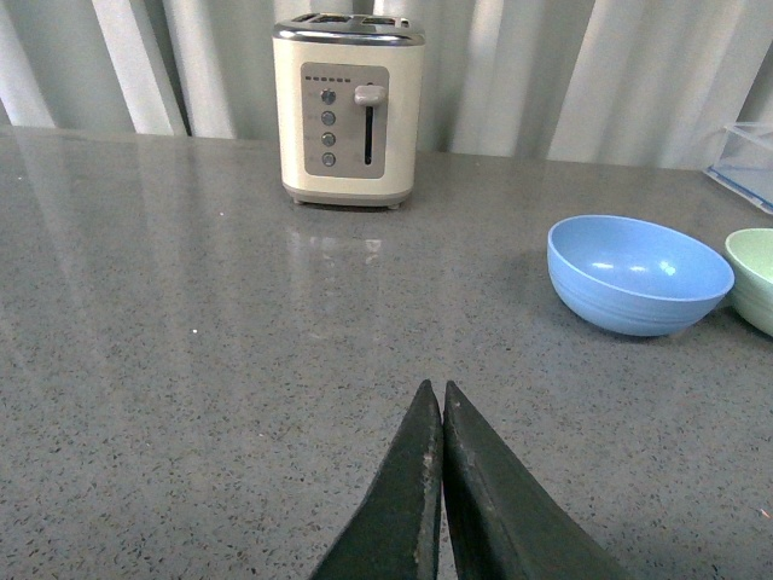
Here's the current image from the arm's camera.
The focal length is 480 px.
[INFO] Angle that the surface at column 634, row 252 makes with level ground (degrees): 65 degrees
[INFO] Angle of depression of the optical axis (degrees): 32 degrees
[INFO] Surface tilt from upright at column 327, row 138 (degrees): 2 degrees
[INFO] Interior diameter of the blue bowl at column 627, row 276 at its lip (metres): 0.128 meters
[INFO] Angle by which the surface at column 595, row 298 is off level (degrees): 73 degrees
